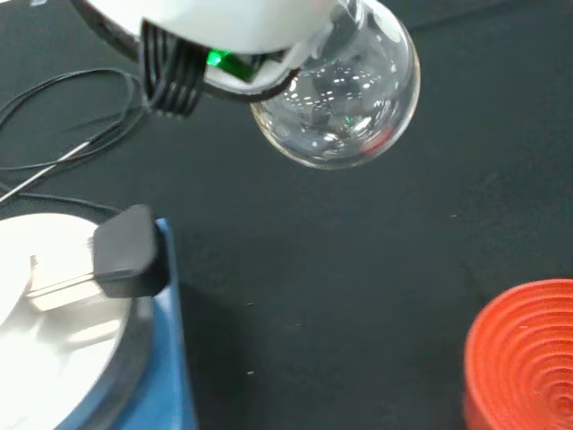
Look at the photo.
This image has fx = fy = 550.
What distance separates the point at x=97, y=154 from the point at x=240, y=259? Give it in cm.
19.0 cm

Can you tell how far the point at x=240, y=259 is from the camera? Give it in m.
0.379 m

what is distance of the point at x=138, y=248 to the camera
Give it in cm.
23.4 cm

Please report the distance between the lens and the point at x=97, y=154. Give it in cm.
48.3 cm

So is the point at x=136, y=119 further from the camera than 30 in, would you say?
no

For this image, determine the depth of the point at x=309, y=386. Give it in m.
0.311 m

